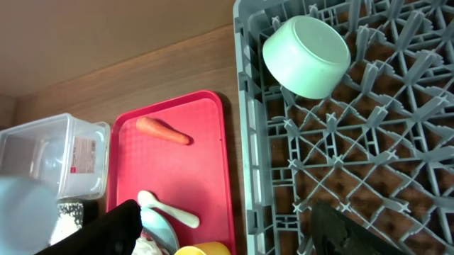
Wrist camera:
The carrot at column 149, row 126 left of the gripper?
Yes.

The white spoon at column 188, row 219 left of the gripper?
Yes.

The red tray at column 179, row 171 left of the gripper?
Yes.

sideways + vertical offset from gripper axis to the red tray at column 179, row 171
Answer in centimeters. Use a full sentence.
The in-plane displacement from the gripper axis to the red tray at column 179, row 171 amounts to 9.3 cm left and 19.9 cm down.

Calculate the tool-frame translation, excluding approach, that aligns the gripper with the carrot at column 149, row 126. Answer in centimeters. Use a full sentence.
The in-plane displacement from the gripper axis to the carrot at column 149, row 126 amounts to 15.7 cm left and 12.4 cm down.

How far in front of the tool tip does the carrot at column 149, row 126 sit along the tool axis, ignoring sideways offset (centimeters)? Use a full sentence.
Depth-wise, along the approach, the carrot at column 149, row 126 lies in front of the fingers by 35.8 cm.

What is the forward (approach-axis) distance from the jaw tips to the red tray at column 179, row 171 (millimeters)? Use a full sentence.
Along the tool axis, the red tray at column 179, row 171 sits beyond the tool tip by 308 mm.

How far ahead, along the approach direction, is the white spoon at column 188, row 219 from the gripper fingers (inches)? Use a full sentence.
The approach-axis offset between the TCP and the white spoon at column 188, row 219 is 9.4 in.

